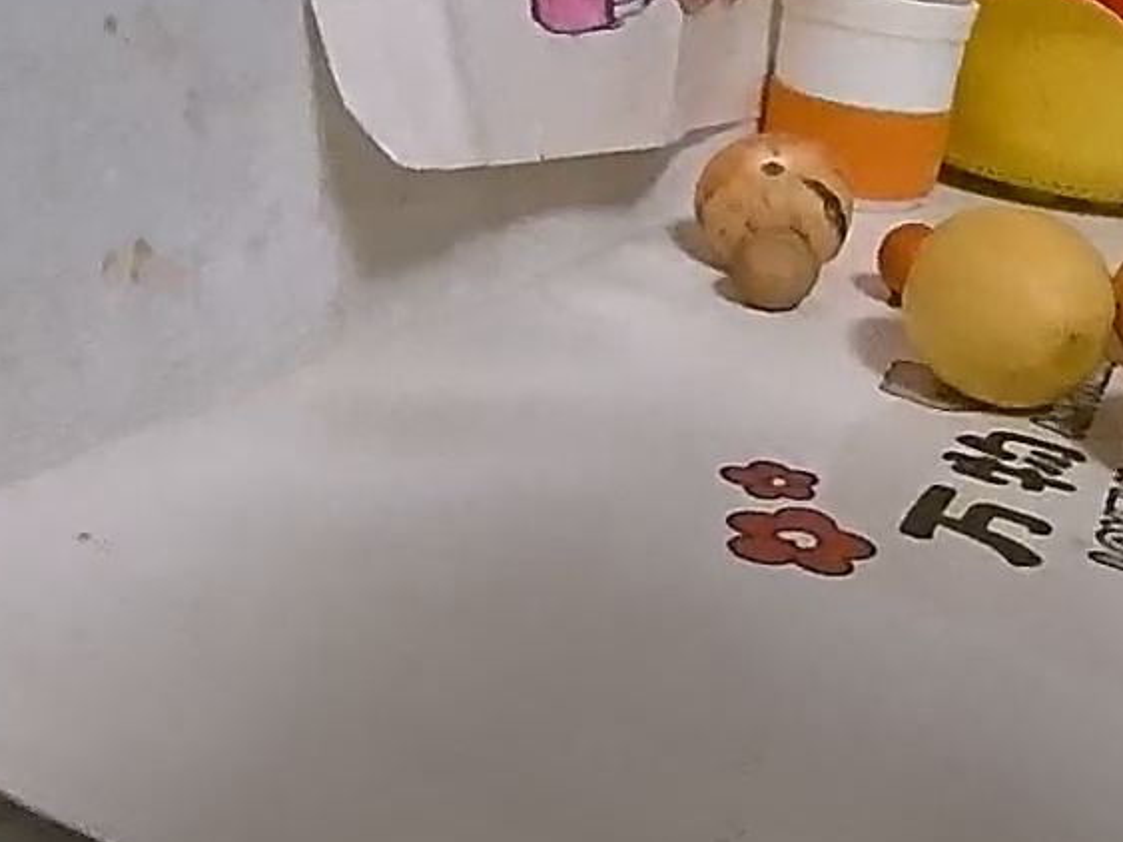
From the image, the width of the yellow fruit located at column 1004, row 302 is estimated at 5 centimeters.
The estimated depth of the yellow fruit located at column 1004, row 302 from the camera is 37 centimeters.
